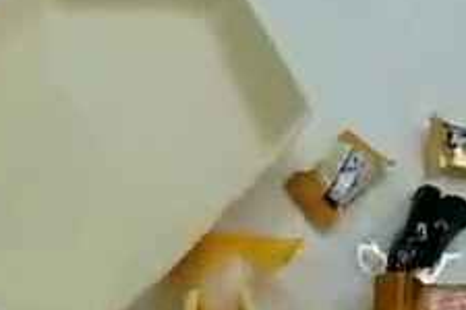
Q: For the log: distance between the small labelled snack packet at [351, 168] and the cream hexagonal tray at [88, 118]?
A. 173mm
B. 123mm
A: B
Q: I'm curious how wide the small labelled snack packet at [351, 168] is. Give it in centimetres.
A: 2.1cm.
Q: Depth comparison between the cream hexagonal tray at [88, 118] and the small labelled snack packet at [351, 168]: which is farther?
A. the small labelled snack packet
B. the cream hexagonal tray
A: B
